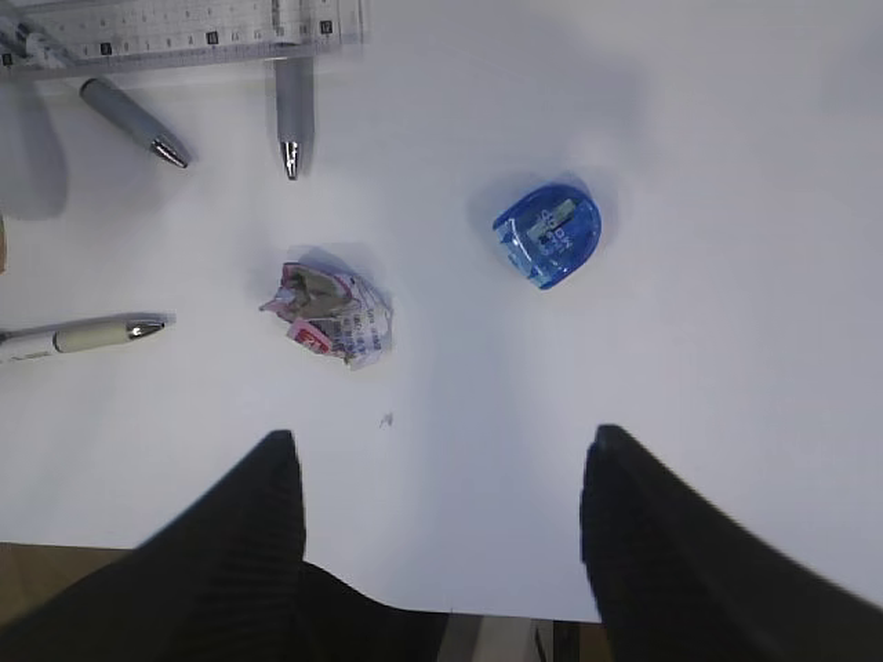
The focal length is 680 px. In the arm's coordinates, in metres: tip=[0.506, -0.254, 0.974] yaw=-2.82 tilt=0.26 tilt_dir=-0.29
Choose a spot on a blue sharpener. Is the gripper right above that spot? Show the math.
Blue sharpener: at (551, 232)
Going straight down, the gripper lands at: (516, 258)
Offset right in the picture: about 0.013 m
Offset up in the picture: about 0.011 m
Picture right, in the arm's axes = (cos(yaw), sin(yaw)) = (cos(-2.82), sin(-2.82)) = (-0.949, -0.316)
Picture up, in the arm's axes = (-sin(yaw), cos(yaw)) = (0.316, -0.949)
Move = offset right * picture right + offset up * picture up = 0.013 * (-0.949, -0.316) + 0.011 * (0.316, -0.949) = (-0.009, -0.015) m
Target = tip + move = (0.506, -0.254) + (-0.009, -0.015) = (0.497, -0.269) m
Distance to move = sqrt((-0.009)^2 + (-0.015)^2) = 0.017 m
Lined up (within 0.02 m)? 0.017 < 0.02, so yes
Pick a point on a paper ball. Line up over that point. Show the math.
Paper ball: at (329, 312)
Going straight down, the gripper lands at: (516, 258)
Offset right in the picture: about -0.079 m
Offset up in the picture: about -0.025 m
Picture right, in the arm's axes = (cos(yaw), sin(yaw)) = (cos(-2.82), sin(-2.82)) = (-0.949, -0.316)
Picture up, in the arm's axes = (-sin(yaw), cos(yaw)) = (0.316, -0.949)
Move = offset right * picture right + offset up * picture up = -0.079 * (-0.949, -0.316) + (-0.025) * (0.316, -0.949) = (0.067, 0.049) m
Target = tip + move = (0.506, -0.254) + (0.067, 0.049) = (0.573, -0.205) m
Distance to move = sqrt(0.067^2 + 0.049^2) = 0.083 m
Lined up to begin with (within 0.02 m)? 0.083 >= 0.02, so no
